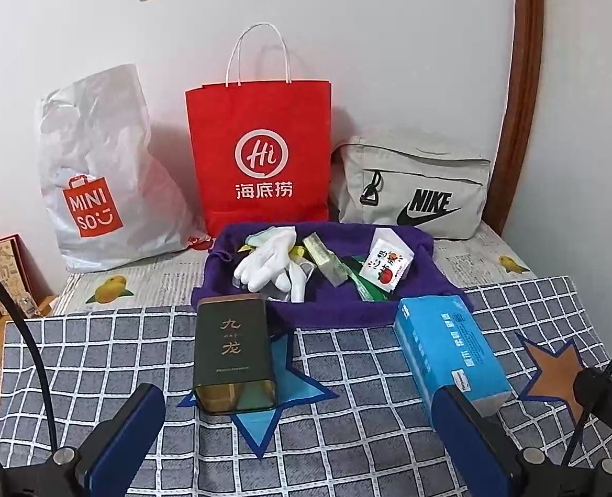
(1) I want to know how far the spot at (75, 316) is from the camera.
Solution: I'd estimate 0.366 metres.
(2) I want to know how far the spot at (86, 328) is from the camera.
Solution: I'd estimate 0.360 metres.
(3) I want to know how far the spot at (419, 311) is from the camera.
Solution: I'd estimate 0.359 metres.
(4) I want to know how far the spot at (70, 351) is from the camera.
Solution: I'd estimate 0.336 metres.
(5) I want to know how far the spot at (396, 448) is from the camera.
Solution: I'd estimate 0.263 metres.
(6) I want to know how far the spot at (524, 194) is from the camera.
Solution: I'd estimate 0.697 metres.
